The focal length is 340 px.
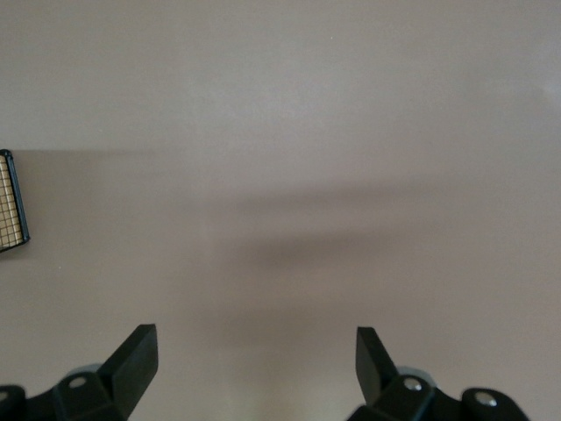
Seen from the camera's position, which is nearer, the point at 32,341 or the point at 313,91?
the point at 313,91

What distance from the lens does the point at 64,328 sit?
0.615 meters

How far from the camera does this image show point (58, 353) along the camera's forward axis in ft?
2.051

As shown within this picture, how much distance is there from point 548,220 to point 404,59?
356 millimetres

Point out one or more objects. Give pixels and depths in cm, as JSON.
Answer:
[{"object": "basket", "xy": [12, 203], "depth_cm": 55.9}]

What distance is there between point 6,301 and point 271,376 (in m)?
0.499

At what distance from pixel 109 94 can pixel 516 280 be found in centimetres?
74.1

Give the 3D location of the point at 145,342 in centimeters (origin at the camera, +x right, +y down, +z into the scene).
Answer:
(-5.5, 5.2, 13.5)

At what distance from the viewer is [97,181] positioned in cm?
56.1

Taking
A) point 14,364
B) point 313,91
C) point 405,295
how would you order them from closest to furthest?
point 313,91 < point 405,295 < point 14,364

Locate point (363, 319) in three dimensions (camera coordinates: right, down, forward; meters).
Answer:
(0.142, 0.190, 0.596)

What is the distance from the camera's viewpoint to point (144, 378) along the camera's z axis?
0.134 m

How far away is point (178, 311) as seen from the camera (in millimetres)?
602

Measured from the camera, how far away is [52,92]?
1.755 ft

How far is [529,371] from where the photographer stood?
1.992 ft

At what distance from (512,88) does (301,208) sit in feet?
1.227

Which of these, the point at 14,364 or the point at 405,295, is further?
the point at 14,364

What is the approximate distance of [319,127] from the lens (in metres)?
0.535
